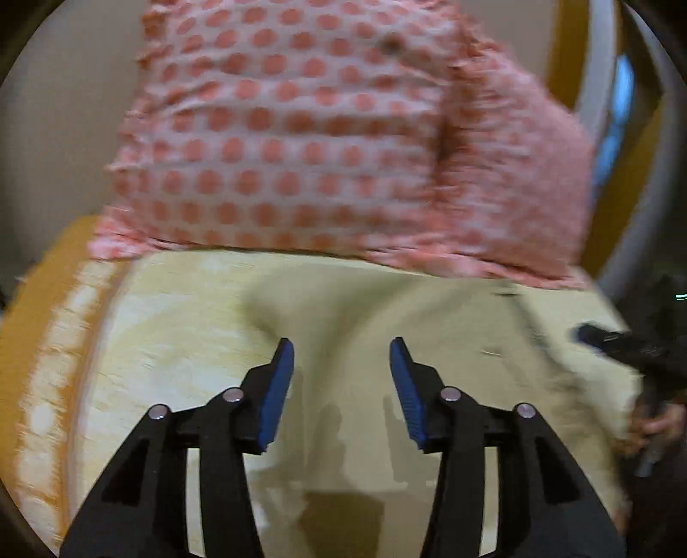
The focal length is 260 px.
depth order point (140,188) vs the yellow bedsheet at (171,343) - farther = point (140,188)
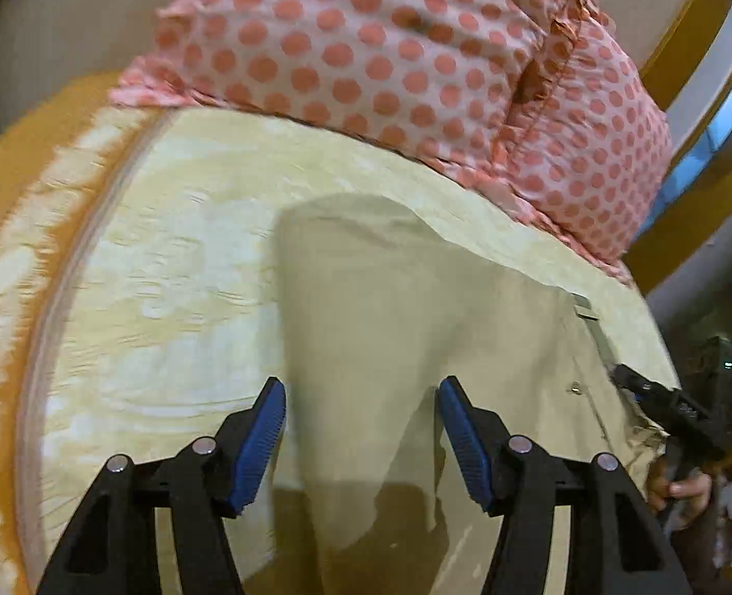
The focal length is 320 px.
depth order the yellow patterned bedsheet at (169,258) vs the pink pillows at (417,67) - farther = pink pillows
